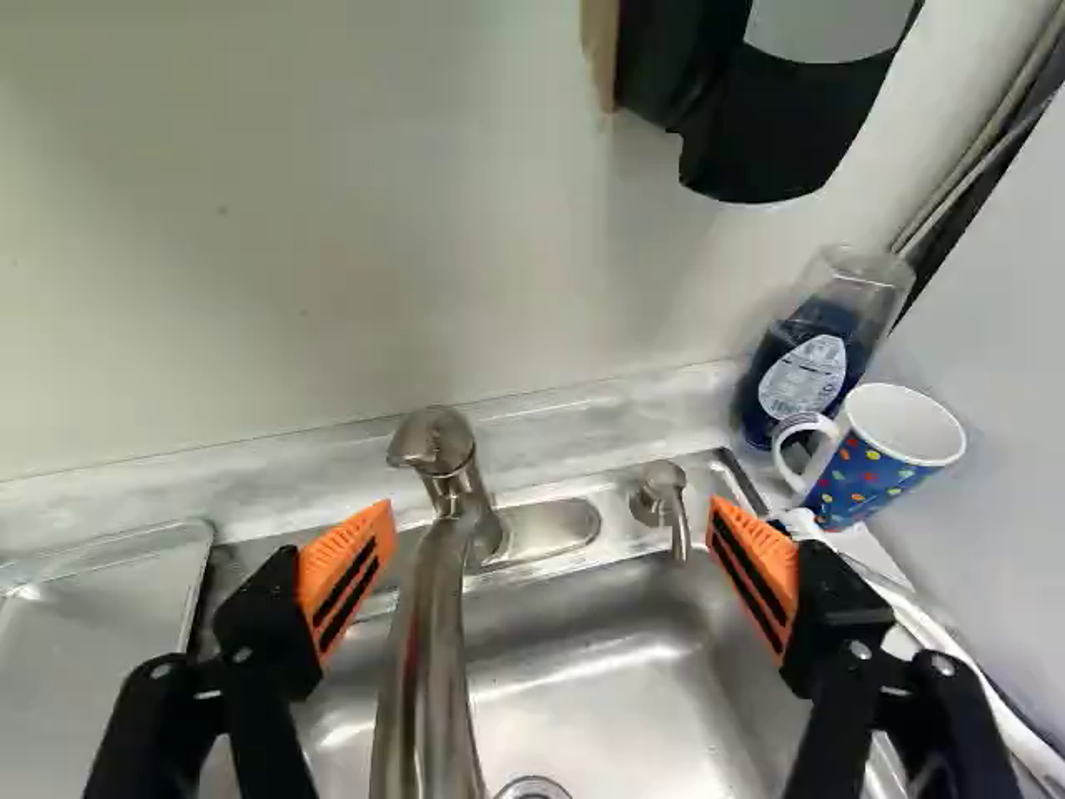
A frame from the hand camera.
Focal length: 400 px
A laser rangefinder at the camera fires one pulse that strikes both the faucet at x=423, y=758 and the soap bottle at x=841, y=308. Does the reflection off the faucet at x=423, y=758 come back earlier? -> Yes
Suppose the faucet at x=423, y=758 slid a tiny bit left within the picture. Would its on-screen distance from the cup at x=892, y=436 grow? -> Yes
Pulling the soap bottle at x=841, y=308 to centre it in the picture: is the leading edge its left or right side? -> Left
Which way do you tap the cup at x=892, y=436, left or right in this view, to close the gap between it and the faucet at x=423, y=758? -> Left
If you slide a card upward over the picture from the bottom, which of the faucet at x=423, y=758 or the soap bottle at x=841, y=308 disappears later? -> The soap bottle
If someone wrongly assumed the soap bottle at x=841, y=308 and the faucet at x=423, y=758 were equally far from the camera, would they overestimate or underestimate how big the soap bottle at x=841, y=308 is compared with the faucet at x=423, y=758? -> Underestimate
